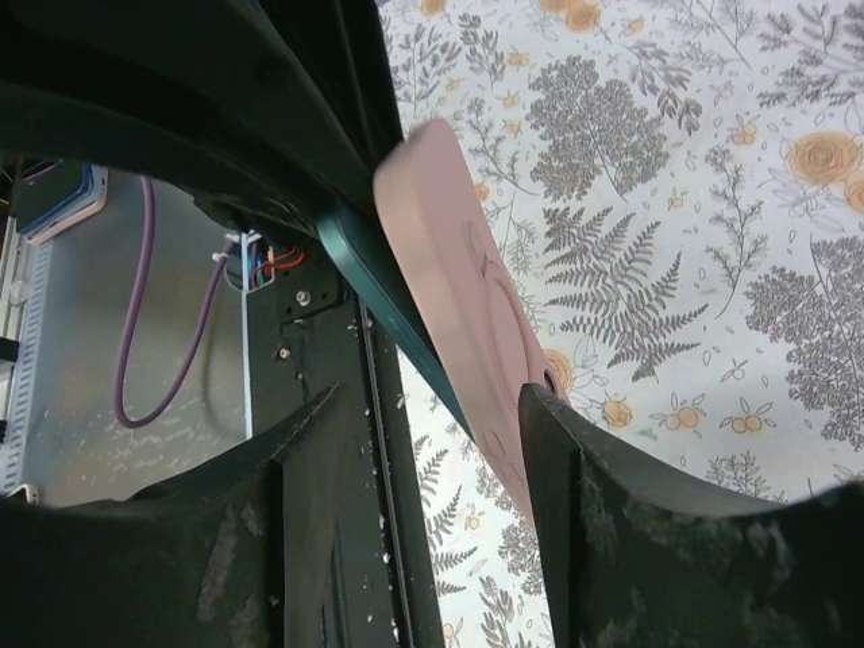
whats the distance to the pink phone case located at 434,222 from the gripper fingers

Measured at the fingertips, my distance to the pink phone case located at 434,222 is 4.9 cm.

